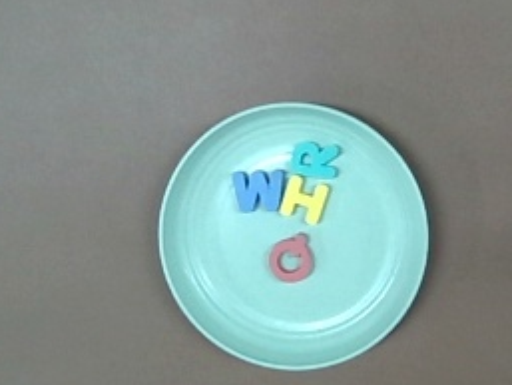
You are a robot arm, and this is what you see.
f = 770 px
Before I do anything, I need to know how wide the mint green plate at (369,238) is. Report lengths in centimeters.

20.0

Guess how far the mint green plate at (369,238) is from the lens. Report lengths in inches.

23.3

